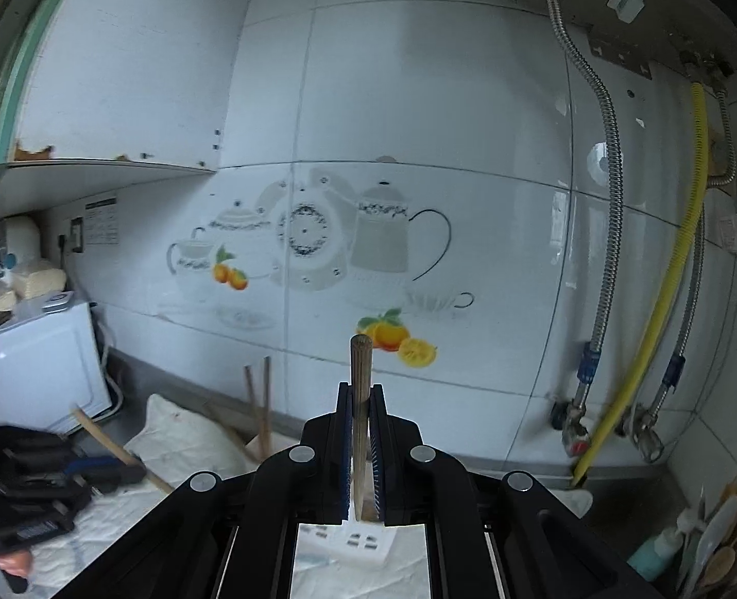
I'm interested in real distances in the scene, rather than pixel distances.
how far away is the spot at pixel (268, 171) from the spot at pixel (390, 203)
=> Around 6.5 inches.
i need the depth for the spot at pixel (457, 286)
=> Around 13.6 inches.
Let me know the depth of the spot at pixel (184, 167).
=> Around 12.9 inches.
Straight-line distance, the spot at pixel (306, 371) to the spot at pixel (457, 286)?
=> Around 9.0 inches.
quick q: the spot at pixel (306, 371) under 9 inches from the cam?
=> No.
camera to the spot at pixel (239, 354) distance pls
=> Around 17.6 inches.
